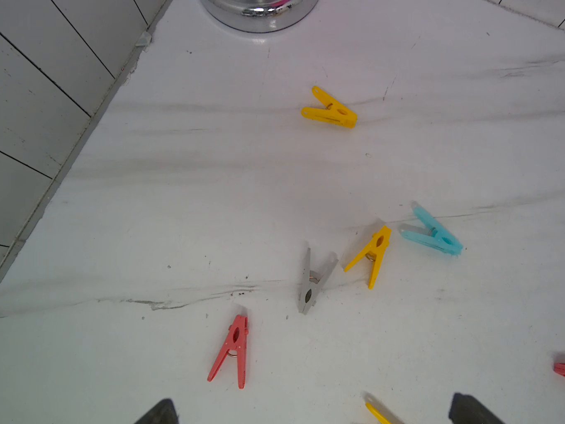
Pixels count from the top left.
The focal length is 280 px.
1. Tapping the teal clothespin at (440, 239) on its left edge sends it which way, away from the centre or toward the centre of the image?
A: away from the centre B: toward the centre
A
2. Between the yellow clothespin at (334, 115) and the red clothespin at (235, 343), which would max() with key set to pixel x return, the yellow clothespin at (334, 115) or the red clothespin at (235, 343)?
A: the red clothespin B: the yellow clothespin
B
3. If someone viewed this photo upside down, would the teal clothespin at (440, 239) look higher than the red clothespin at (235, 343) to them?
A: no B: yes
A
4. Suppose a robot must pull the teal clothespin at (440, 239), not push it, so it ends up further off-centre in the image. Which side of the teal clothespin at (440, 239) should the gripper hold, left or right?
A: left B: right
B
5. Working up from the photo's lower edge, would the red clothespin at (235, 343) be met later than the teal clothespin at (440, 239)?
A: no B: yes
A
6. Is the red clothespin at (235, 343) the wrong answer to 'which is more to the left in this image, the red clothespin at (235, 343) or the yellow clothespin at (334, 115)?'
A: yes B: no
B
